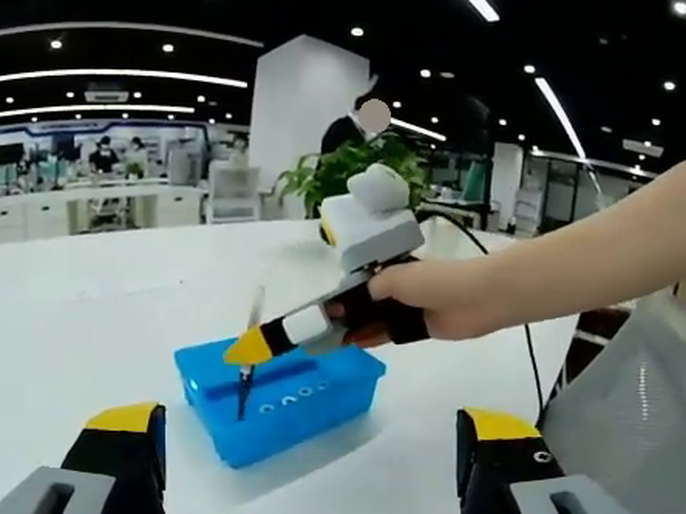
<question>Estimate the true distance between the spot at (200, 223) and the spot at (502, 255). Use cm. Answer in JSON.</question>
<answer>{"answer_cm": 285.1}</answer>
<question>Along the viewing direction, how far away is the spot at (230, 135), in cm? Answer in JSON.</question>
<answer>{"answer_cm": 474.5}</answer>
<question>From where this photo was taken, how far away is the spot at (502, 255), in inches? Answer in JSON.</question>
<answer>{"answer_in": 8.0}</answer>
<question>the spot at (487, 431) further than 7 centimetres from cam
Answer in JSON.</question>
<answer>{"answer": true}</answer>
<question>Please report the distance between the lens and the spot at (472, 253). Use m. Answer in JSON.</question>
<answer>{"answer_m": 1.083}</answer>
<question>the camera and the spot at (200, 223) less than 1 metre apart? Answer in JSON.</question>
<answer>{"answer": false}</answer>
